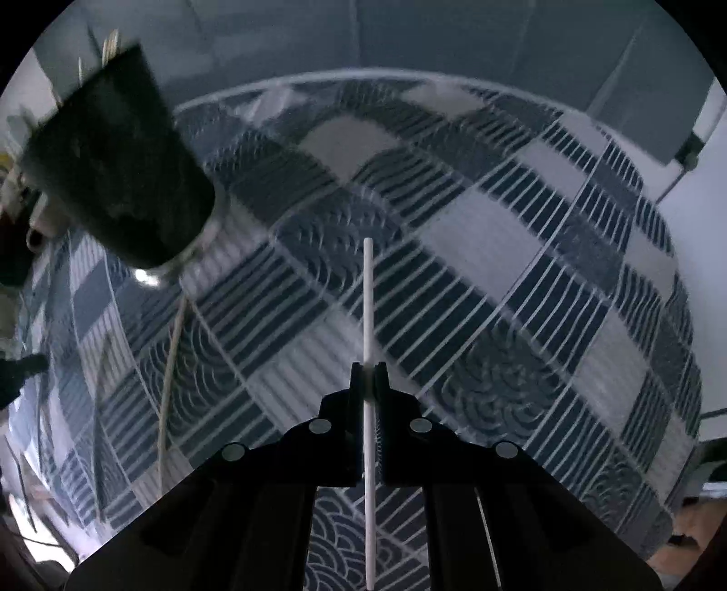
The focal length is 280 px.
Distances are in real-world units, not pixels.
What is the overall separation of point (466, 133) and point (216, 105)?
339mm

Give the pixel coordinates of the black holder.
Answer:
(118, 168)

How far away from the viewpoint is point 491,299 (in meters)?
0.168

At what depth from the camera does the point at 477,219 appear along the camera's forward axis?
19.1cm

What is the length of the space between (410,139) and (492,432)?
0.807ft

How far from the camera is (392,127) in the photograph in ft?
0.765

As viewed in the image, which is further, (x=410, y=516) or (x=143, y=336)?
(x=143, y=336)

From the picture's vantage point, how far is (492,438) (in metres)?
0.137

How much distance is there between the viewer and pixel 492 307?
16.6cm

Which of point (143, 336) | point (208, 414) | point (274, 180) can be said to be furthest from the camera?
point (274, 180)

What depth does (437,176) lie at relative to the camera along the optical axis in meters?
0.207

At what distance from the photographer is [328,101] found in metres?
0.258

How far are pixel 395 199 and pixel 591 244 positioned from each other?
180 mm

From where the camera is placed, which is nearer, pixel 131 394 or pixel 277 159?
pixel 131 394

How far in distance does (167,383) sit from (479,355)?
0.681 feet

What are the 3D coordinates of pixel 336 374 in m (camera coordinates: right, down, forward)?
(-0.015, 0.041, 0.156)

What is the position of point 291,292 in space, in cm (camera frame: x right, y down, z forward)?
(-4.6, -0.6, 17.6)

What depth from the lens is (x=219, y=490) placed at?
5.1 cm
